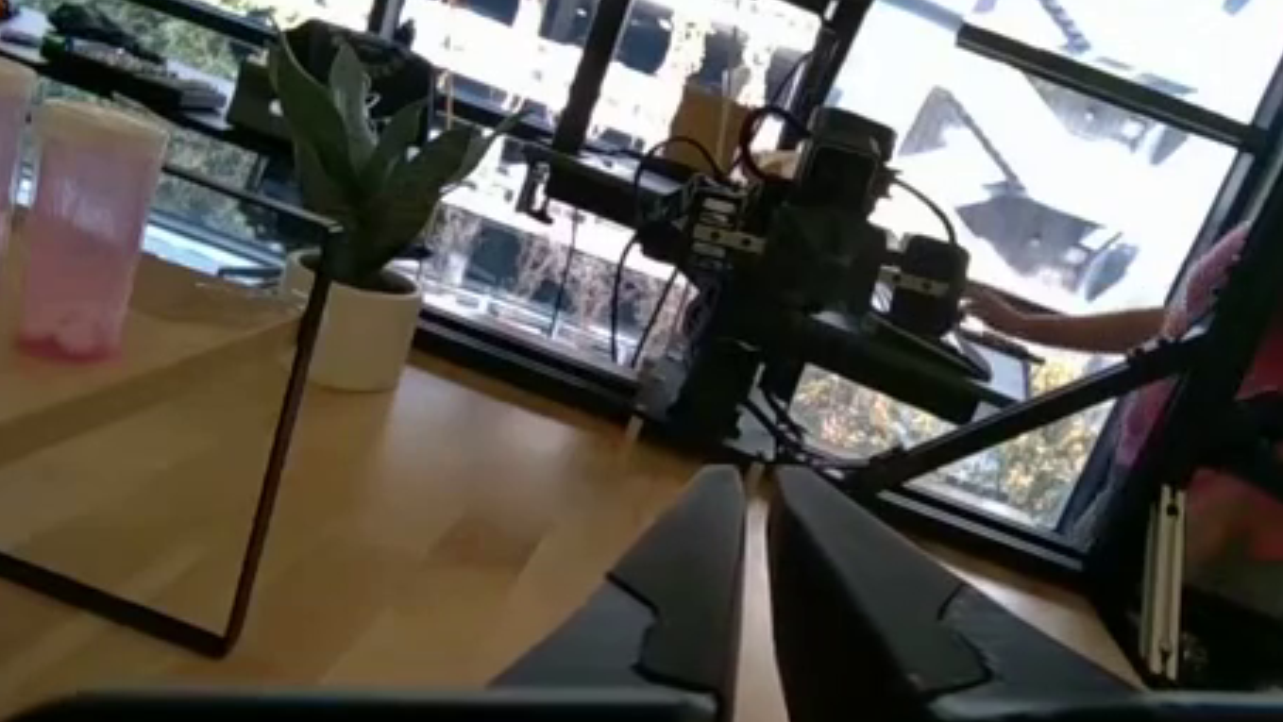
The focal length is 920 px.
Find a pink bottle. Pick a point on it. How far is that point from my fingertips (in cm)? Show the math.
Where the fingertips would meet: at (759, 514), depth ≈ 11.0 cm
Pink bottle: at (103, 145), depth ≈ 22.2 cm
Forward = object depth − fingertip depth = 22.2 − 11.0 = 11.2 cm
Right of the fingertips ≈ -14.9 cm
Down from the fingertips ≈ -7.0 cm
Total distance = √(forward² + right² + down²) = √(11.2² + (-14.9)² + (-7.0)²) = 19.9 cm
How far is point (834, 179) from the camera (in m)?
0.61
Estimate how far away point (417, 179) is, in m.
0.62
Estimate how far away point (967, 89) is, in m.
2.57
